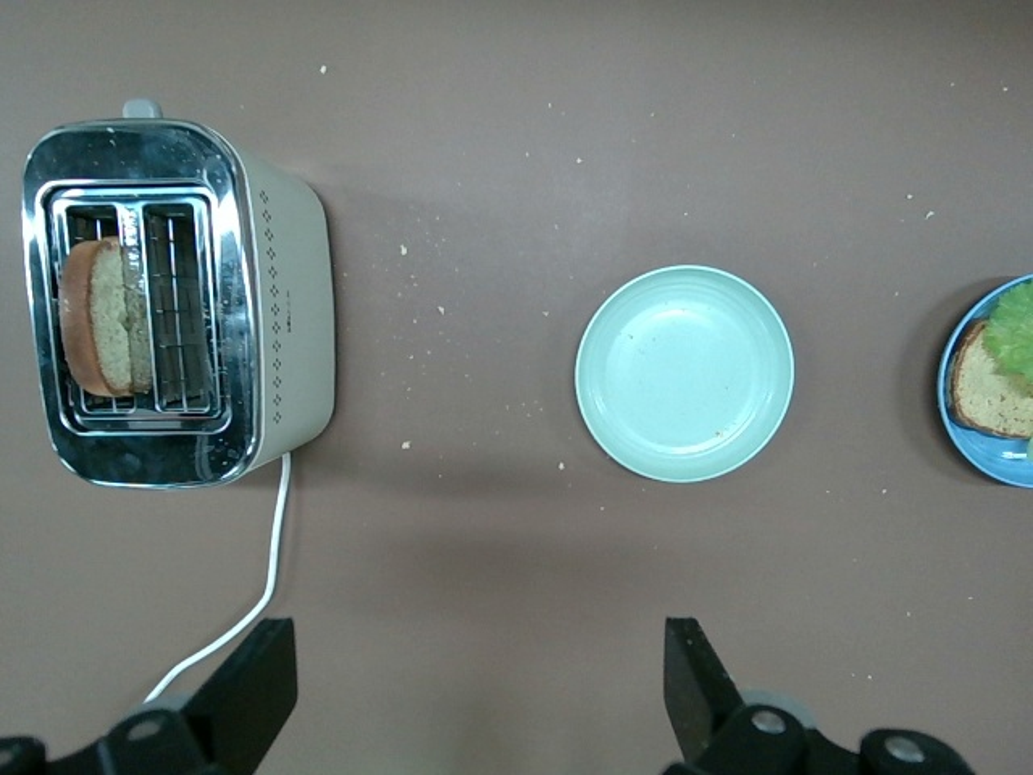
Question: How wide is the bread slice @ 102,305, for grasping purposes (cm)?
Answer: approximately 5.3 cm

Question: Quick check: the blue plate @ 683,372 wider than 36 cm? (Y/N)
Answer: N

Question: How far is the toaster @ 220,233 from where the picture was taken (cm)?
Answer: approximately 40.7 cm

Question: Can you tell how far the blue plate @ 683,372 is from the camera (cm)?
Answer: approximately 58.0 cm

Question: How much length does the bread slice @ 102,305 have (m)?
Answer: approximately 0.098 m

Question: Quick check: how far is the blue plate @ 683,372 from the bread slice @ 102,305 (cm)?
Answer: approximately 45.6 cm

